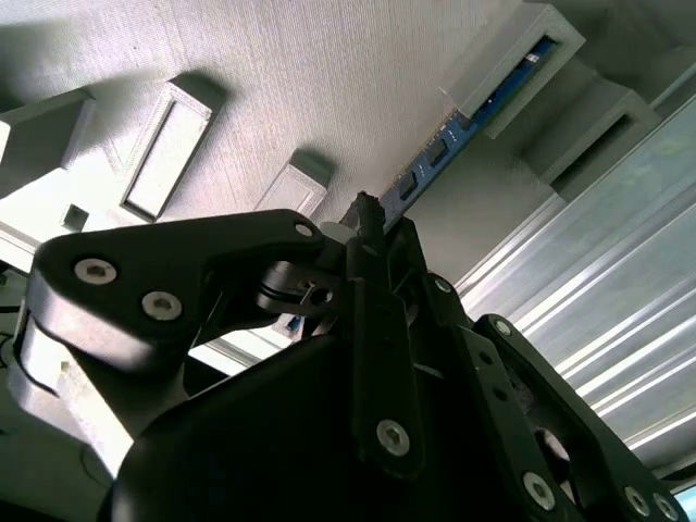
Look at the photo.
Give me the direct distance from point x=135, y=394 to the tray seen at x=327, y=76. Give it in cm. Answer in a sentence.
The estimated distance from the tray seen at x=327, y=76 to point x=135, y=394 is 11.8 cm.
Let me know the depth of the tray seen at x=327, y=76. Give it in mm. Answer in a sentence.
The camera sees the tray seen at x=327, y=76 at a depth of 147 mm.
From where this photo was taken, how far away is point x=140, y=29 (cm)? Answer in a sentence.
In this image, the depth of point x=140, y=29 is roughly 14.1 cm.
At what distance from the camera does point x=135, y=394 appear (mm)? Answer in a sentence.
Point x=135, y=394 has a depth from the camera of 70 mm.
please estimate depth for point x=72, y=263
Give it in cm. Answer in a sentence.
Measured from the camera, point x=72, y=263 is 7.4 cm away.
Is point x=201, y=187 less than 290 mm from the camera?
Yes
